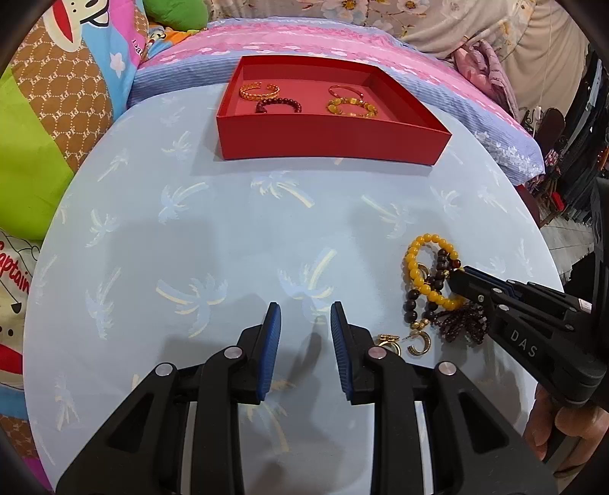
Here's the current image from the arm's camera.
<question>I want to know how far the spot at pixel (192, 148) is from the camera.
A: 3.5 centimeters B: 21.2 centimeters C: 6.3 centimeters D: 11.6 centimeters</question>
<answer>B</answer>
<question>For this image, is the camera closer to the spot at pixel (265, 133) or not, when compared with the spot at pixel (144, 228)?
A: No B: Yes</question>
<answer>A</answer>
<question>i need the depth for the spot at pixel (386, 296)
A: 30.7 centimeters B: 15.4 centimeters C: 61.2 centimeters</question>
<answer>B</answer>
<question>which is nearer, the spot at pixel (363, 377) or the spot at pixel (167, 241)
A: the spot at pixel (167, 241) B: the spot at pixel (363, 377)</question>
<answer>B</answer>
